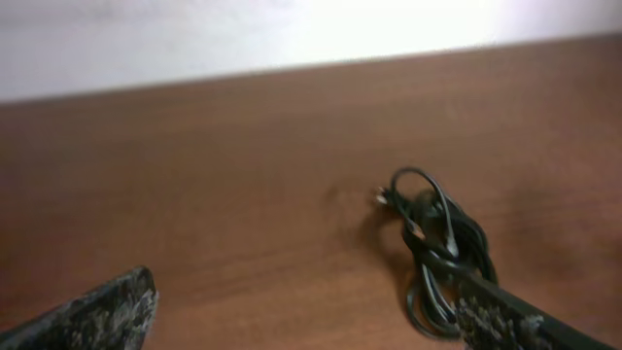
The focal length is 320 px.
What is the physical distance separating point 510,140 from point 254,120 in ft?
1.265

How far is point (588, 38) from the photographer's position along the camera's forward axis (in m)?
0.687

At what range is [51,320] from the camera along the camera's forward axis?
62 millimetres

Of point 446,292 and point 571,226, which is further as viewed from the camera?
point 571,226

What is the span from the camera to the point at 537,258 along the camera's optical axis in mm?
329

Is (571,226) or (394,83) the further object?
(394,83)

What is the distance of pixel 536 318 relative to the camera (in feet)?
0.218

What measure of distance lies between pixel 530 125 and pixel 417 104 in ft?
0.563

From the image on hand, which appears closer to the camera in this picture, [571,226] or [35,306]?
[35,306]

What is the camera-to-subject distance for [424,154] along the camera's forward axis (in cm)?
43.9

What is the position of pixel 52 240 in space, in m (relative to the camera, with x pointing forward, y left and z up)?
(0.349, 0.289, -0.073)

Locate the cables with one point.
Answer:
(438,247)

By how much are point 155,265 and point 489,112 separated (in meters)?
0.523

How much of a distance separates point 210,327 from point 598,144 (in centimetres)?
56.3

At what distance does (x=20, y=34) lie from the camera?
0.479 metres

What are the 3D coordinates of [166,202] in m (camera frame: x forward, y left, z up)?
(0.384, 0.177, -0.033)

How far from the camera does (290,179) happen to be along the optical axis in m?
0.410

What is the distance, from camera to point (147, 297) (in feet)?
0.293
